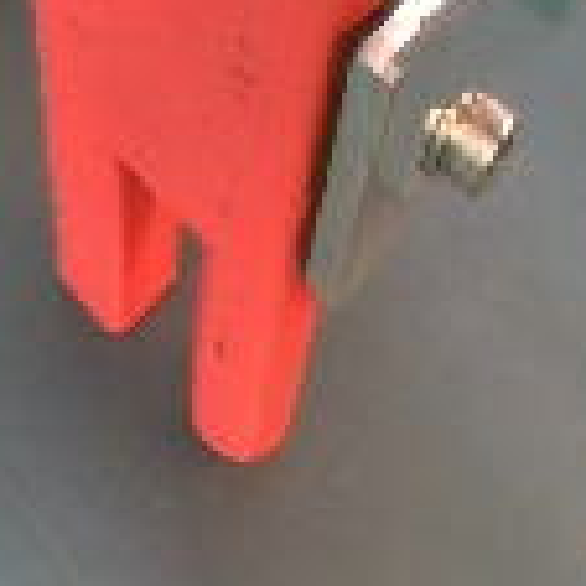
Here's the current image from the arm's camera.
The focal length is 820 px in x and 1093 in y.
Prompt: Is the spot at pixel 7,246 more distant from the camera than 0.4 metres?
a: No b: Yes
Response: a

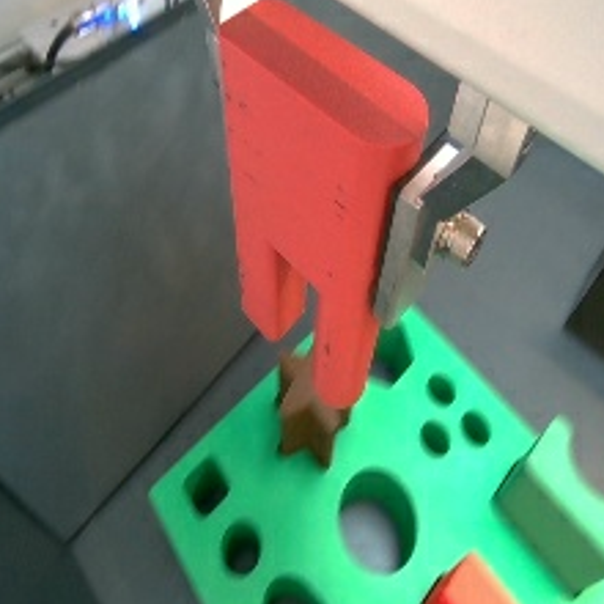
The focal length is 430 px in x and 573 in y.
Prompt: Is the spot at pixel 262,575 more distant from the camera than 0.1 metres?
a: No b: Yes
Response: b

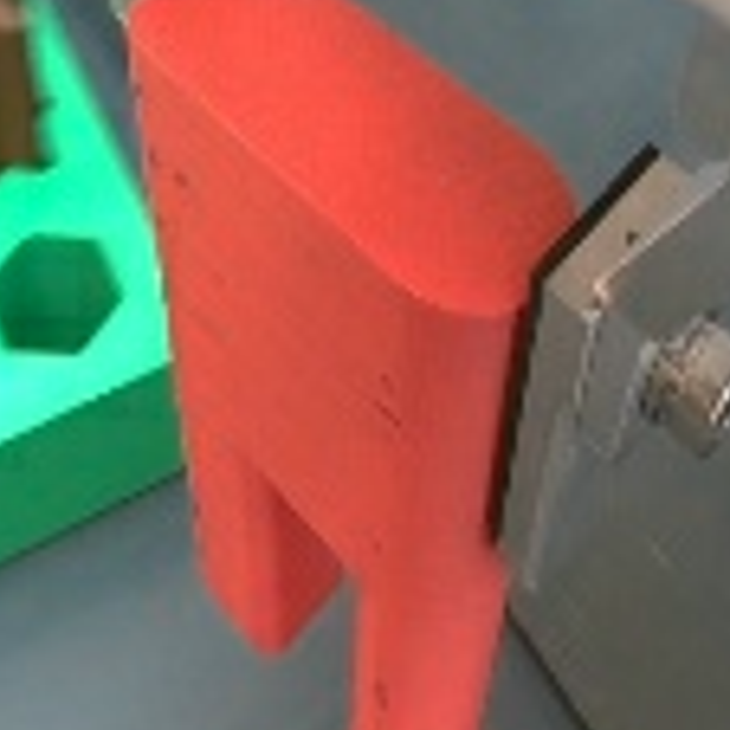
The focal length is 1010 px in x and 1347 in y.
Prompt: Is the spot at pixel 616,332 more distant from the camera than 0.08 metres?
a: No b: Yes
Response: b

